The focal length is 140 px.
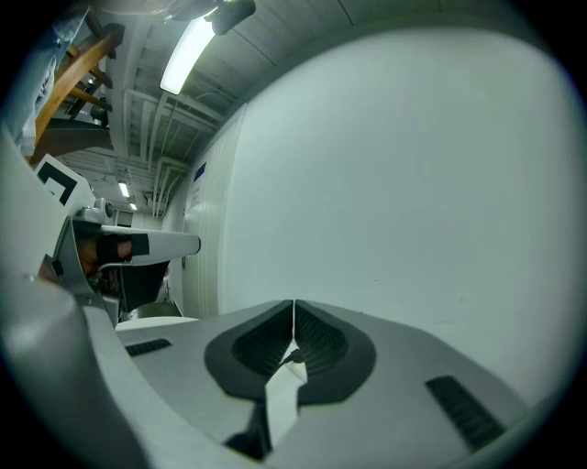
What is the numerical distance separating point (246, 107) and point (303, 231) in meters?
0.989

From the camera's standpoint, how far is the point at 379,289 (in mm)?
245

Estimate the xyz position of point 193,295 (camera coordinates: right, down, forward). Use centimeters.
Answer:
(-70.8, 44.3, 78.9)

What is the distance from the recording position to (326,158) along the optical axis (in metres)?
0.352

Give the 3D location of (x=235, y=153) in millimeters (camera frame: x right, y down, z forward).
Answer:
(-325, -431, 665)

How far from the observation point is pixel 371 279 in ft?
0.847

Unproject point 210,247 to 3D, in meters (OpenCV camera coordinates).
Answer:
(-0.451, 0.085, 0.673)

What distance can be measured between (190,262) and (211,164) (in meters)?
0.727

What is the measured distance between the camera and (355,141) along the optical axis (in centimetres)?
30.7

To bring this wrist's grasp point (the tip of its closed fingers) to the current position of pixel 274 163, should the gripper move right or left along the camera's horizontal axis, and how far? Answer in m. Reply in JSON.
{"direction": "left", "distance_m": 0.065}

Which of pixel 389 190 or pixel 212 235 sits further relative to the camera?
pixel 212 235

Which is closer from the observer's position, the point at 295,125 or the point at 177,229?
the point at 295,125

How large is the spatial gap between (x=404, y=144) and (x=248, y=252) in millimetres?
564

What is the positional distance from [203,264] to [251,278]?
1.526ft

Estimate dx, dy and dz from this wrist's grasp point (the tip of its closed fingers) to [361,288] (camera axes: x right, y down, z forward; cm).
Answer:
(15.0, 6.7, 15.9)

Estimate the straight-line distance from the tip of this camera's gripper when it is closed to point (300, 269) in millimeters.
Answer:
256

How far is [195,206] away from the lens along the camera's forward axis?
2.958 ft

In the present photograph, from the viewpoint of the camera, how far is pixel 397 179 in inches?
9.71

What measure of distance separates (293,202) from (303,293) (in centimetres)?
25.3

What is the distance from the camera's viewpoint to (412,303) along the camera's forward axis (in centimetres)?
20.3

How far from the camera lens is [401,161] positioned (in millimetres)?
242

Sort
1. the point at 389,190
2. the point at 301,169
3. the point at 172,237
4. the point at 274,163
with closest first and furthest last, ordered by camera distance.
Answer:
the point at 172,237 → the point at 389,190 → the point at 301,169 → the point at 274,163

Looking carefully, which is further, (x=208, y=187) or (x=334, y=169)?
(x=208, y=187)

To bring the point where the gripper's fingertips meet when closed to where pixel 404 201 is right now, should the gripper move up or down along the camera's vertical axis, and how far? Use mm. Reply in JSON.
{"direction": "up", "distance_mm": 116}

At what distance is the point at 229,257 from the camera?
552 mm

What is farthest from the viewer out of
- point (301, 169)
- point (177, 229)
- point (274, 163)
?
point (177, 229)

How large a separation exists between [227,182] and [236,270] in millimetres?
450
